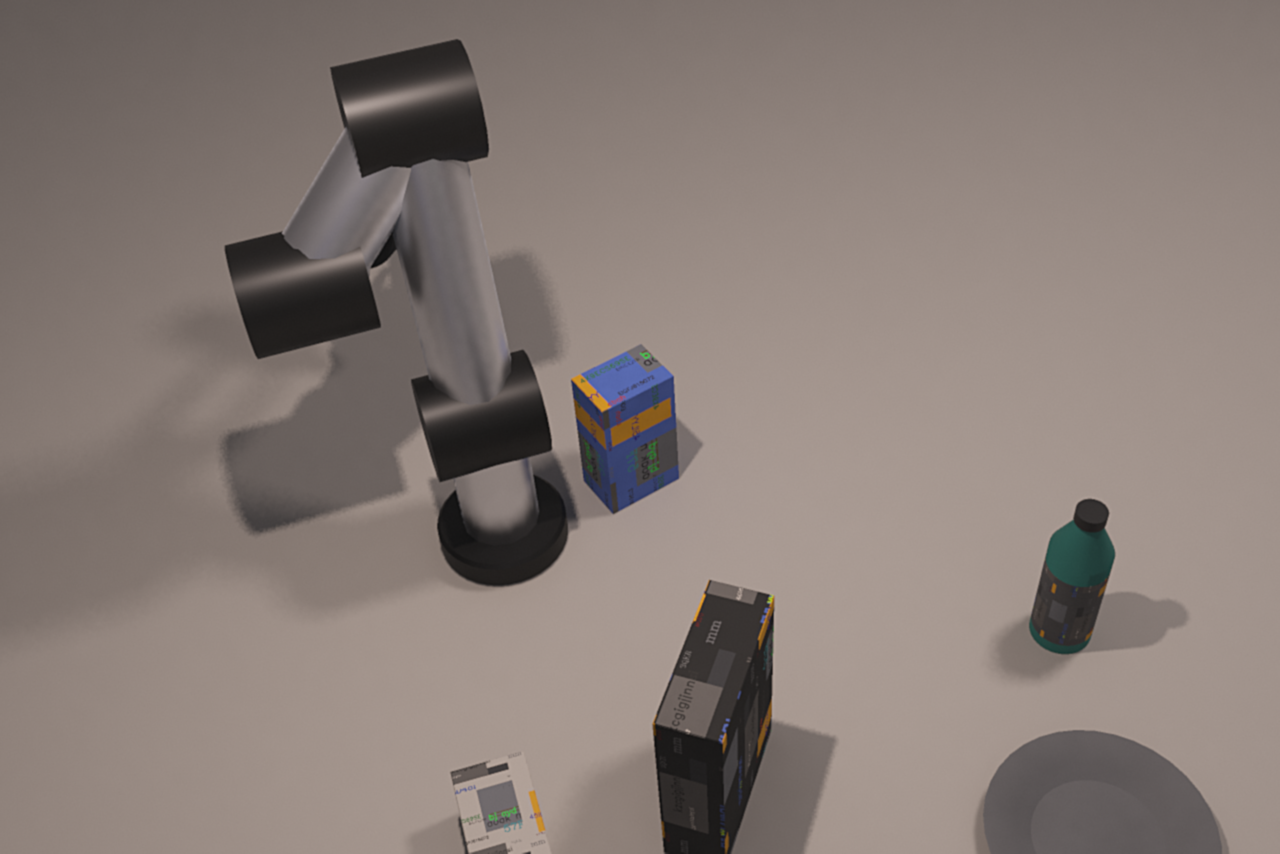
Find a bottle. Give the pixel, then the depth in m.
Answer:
(1073, 580), 1.316 m

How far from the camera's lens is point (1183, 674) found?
137.5 centimetres

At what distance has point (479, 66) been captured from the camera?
2.218 meters

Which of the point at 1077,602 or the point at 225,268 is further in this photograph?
the point at 225,268

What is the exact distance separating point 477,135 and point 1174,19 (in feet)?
4.699

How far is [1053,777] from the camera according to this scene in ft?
4.258

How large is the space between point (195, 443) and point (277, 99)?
738mm

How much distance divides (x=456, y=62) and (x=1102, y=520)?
0.710 metres

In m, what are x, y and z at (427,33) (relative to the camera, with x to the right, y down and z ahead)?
(-0.348, -0.645, 2.297)

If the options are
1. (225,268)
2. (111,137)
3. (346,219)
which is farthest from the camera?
(111,137)

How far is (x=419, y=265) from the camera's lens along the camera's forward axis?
128.8cm

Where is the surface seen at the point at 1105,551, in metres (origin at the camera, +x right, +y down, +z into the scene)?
(0.433, 0.116, 1.303)

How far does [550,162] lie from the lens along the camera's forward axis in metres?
2.028

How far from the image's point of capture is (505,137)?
207.8 cm

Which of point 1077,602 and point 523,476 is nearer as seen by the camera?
point 1077,602

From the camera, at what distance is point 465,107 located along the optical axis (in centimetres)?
121.6

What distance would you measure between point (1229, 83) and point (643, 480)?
1160 millimetres

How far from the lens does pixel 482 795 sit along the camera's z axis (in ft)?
4.079
